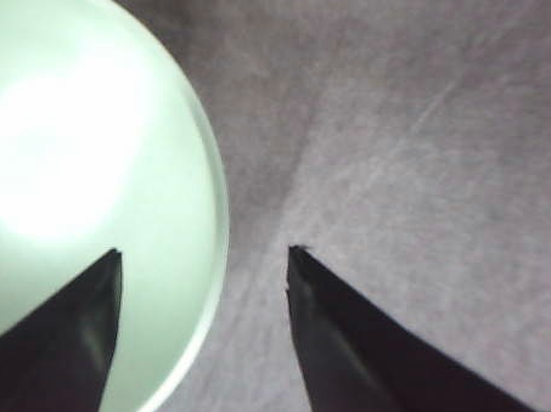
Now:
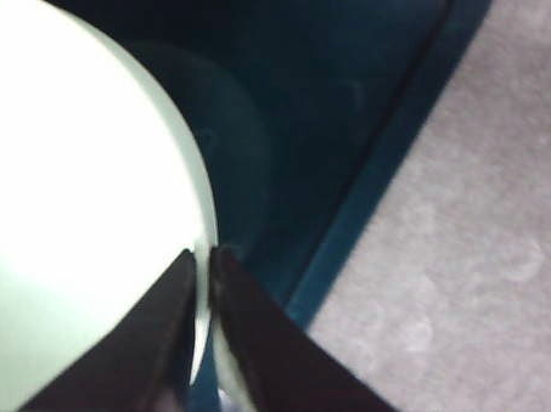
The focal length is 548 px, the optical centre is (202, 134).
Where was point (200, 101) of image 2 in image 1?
out of view
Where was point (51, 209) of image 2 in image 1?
out of view
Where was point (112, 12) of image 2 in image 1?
out of view
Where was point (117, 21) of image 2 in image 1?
out of view
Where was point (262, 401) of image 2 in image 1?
on the gripper
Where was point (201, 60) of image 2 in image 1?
out of view
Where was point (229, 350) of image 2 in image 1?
on the gripper
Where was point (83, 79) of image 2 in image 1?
out of view
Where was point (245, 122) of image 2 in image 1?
out of view
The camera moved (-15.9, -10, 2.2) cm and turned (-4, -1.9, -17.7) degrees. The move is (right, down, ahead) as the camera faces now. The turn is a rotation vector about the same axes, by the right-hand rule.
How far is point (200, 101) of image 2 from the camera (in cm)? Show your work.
Match in image 1: out of view, so can't triangulate
Depth: about 19.0 cm
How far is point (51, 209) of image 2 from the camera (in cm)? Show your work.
Match in image 1: out of view, so can't triangulate
Depth: about 18.0 cm
